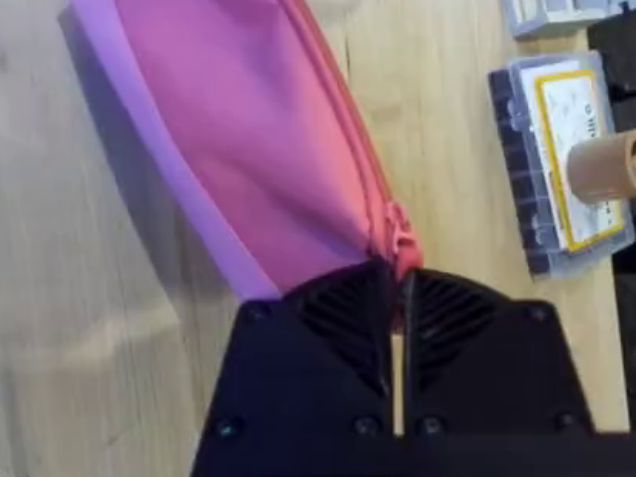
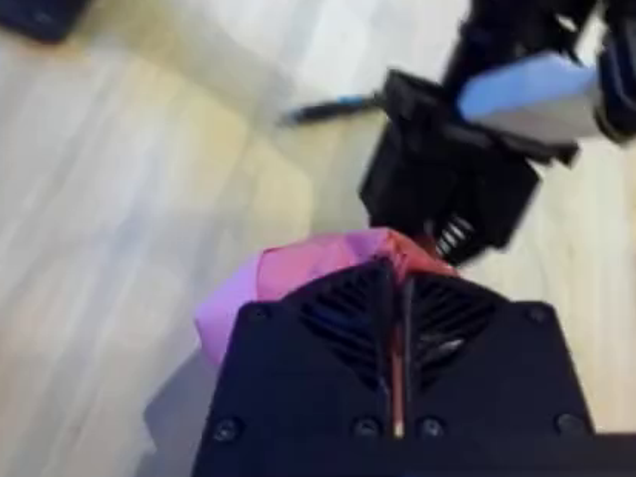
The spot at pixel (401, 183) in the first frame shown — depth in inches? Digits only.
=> 16.8
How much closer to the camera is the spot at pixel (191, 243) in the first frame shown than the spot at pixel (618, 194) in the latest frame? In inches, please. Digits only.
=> 7.8
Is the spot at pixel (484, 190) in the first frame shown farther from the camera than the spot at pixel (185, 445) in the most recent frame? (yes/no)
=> Yes
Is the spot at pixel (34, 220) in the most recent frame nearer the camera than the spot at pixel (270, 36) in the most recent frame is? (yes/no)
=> Yes
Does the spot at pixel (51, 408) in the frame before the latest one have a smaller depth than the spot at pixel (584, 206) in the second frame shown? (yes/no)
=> Yes
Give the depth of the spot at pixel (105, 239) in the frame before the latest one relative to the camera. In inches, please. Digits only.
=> 12.7
